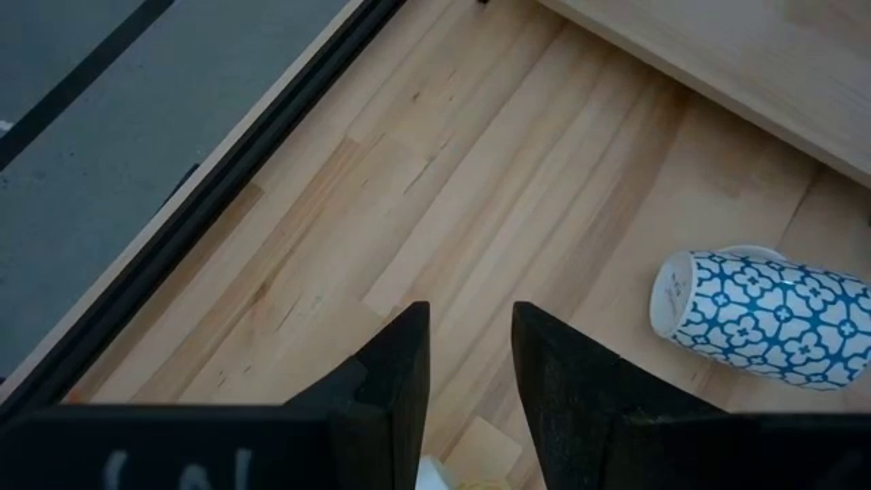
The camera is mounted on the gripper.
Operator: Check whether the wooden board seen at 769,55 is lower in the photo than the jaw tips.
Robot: No.
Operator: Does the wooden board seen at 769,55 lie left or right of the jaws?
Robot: Right.
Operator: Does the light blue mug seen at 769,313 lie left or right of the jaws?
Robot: Right.
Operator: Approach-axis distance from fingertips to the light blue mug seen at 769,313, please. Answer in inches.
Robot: 5.7 in.
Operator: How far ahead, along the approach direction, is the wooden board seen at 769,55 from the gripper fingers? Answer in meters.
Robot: 0.289 m.
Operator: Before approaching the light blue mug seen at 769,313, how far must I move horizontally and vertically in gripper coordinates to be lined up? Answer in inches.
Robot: Right by 7.7 in, down by 2.9 in.
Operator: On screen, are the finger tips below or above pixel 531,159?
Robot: Below.
